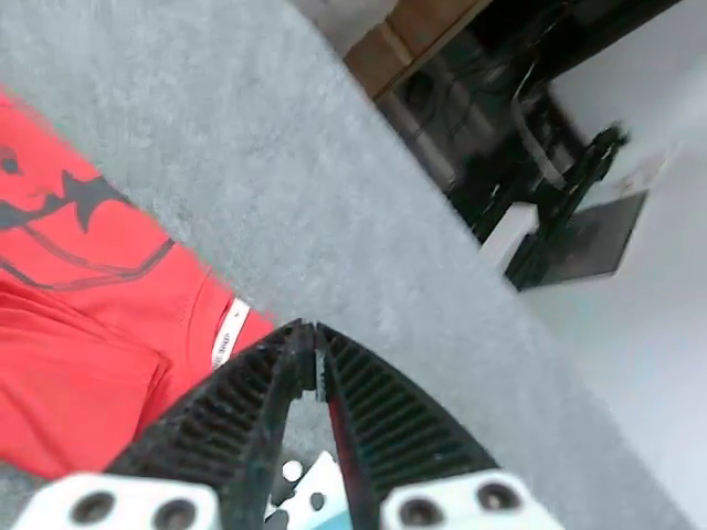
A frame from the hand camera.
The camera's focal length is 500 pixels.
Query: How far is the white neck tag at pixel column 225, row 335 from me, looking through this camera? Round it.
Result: The white neck tag at pixel column 225, row 335 sits about 28 centimeters away.
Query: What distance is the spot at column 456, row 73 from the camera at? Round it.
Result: Maybe 135 centimeters.
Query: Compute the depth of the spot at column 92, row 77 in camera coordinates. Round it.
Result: Close to 29 centimeters.
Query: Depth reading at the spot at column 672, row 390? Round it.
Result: 67 centimeters.
